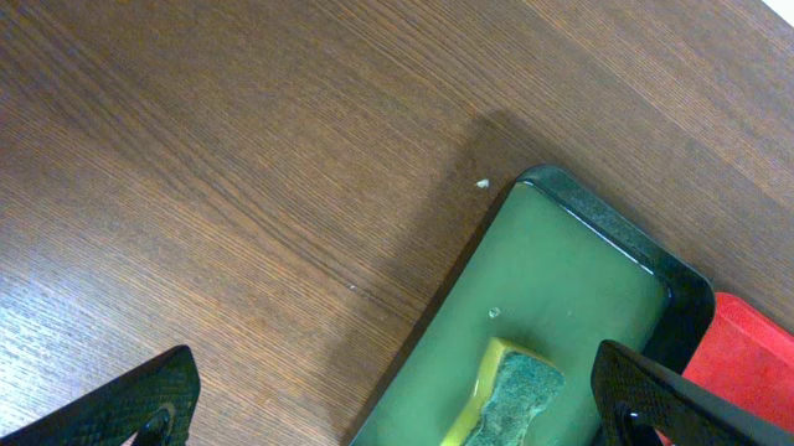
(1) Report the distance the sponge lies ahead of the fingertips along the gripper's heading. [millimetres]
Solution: 140
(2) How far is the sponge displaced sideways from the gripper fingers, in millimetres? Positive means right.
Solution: 88
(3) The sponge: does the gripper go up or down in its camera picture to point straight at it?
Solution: down
